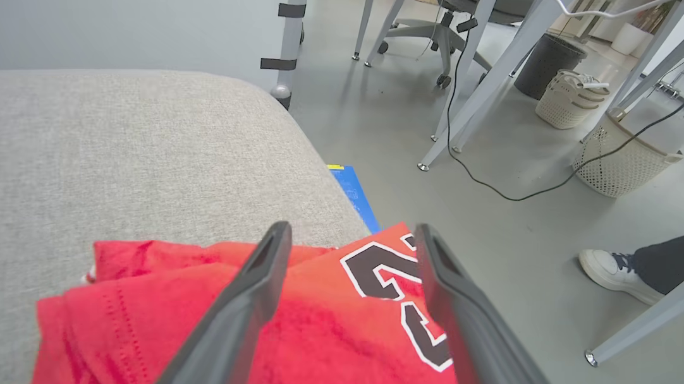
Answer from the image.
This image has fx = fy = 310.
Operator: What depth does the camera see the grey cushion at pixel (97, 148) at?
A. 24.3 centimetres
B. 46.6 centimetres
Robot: A.
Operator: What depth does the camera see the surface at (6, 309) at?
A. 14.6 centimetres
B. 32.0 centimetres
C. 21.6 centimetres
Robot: A.
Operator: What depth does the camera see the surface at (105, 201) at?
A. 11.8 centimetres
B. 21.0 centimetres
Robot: B.
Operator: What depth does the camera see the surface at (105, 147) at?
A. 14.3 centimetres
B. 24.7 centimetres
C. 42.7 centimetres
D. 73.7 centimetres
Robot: B.
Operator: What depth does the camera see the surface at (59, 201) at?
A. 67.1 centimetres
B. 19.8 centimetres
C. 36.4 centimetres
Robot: B.
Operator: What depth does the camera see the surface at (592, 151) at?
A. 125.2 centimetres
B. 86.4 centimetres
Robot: A.
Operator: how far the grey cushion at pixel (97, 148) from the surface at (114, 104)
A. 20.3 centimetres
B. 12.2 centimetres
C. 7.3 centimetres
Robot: C.
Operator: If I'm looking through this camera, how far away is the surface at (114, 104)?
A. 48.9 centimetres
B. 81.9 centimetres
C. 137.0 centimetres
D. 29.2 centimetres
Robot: D.
